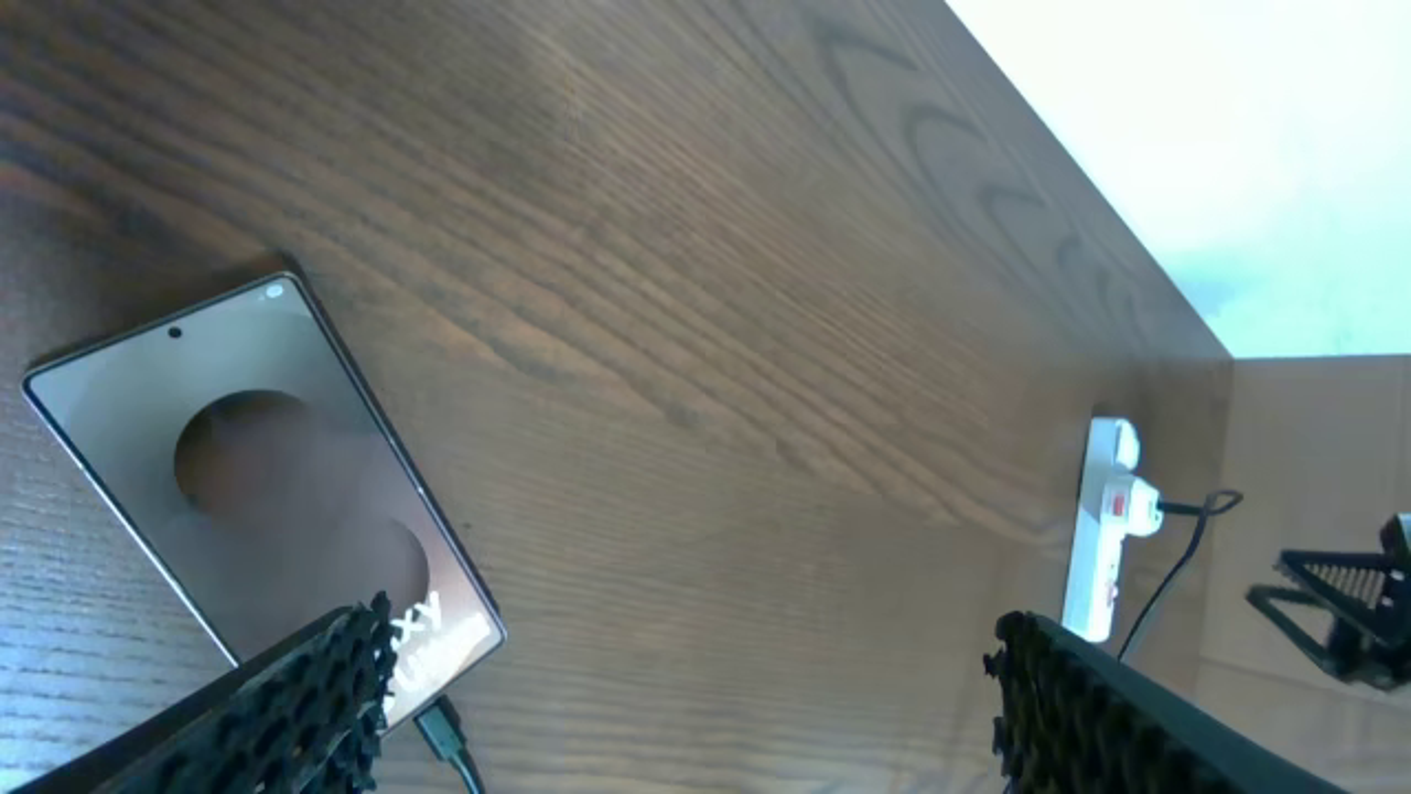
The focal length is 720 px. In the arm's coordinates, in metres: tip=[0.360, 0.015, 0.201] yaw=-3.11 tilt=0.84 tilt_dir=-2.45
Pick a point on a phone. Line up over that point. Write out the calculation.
Phone: pixel (243, 475)
Where the gripper would land: (320, 501)
Gap right in the image: about -0.023 m
Gap up in the image: about 0.011 m
Image right, in the arm's axes = (cos(yaw), sin(yaw)) = (cos(-3.11), sin(-3.11)) = (-1.000, -0.032)
Image up, in the arm's axes = (-sin(yaw), cos(yaw)) = (0.032, -1.000)
Move = gap right * image right + gap up * image up = -0.023 * (-1.000, -0.032) + 0.011 * (0.032, -1.000) = (0.023, -0.010) m
New position = tip + move = (0.360, 0.015) + (0.023, -0.010) = (0.383, 0.005) m
Distance to move = sqrt(0.023^2 + (-0.010)^2) = 0.025 m
Lined up before moving (within 0.02 m)? 0.025 >= 0.02, so no
